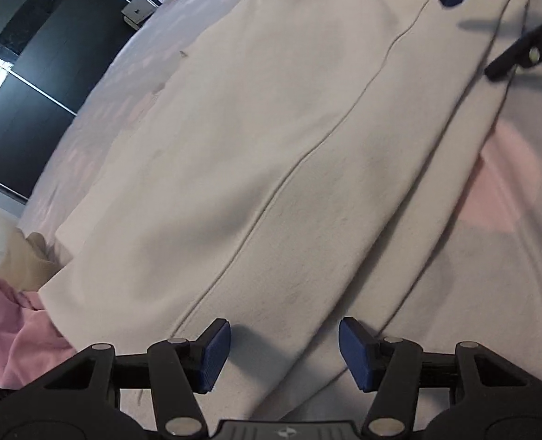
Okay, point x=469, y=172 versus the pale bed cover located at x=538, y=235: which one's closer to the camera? the pale bed cover located at x=538, y=235
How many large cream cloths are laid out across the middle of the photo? One cloth.
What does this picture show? A long cream cloth with folded edges lies on a pale, pink-tinged sheet, with black gripper parts at the edges of the view.
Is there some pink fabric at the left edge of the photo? Yes, a bit of pink fabric shows at the lower left edge.
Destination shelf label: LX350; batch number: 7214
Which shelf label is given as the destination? The destination shelf label is LX350.
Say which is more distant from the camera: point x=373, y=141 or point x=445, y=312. point x=373, y=141
